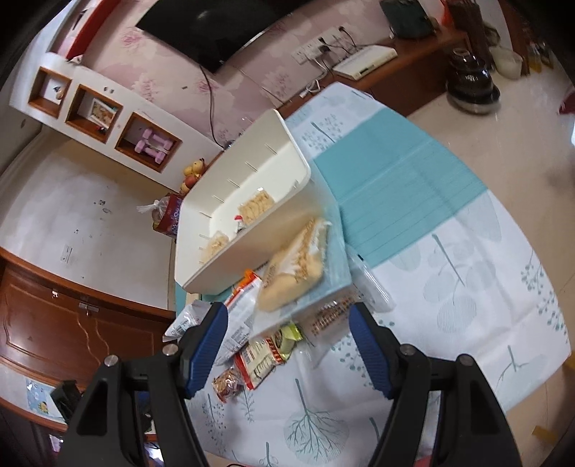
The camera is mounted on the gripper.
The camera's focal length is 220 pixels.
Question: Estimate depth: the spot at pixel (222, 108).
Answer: Maybe 1121mm.

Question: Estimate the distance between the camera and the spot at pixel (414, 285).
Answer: About 198mm.

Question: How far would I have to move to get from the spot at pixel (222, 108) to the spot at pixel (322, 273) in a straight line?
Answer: Around 1351mm.

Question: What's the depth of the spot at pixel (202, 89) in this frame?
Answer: Looks like 979mm.

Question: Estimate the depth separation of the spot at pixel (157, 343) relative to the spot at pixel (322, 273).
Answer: 1591mm.

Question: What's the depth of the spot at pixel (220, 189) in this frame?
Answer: Maybe 487mm.

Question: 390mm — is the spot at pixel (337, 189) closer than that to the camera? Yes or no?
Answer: Yes

